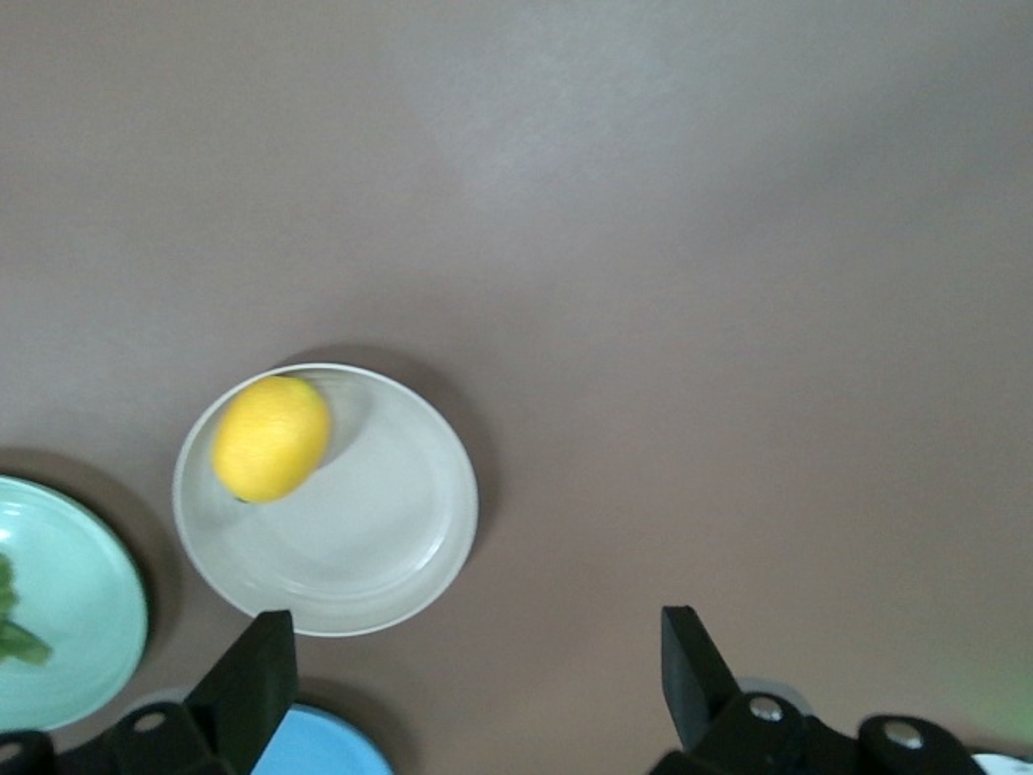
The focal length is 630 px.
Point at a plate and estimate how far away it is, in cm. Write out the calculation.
Pixel: (352, 552)
Endpoints: (182, 446), (469, 551)
Span in the image = √((469 - 182)² + (551 - 446)²) = 306 px
True span ≈ 20.2 cm
Distance from the camera = focal length × true span / span in the image = 630 × 20.2 / 306 = 41.6 cm
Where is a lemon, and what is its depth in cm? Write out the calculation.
Pixel: (270, 439)
Endpoints: (223, 483), (316, 391)
Span in the image = √((316 - 223)² + (483 - 391)²) = 131 px
True span ≈ 7.6 cm
Distance from the camera = focal length × true span / span in the image = 630 × 7.6 / 131 = 36.5 cm
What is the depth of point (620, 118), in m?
0.394
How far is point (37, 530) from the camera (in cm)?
41.9
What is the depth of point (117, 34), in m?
0.361
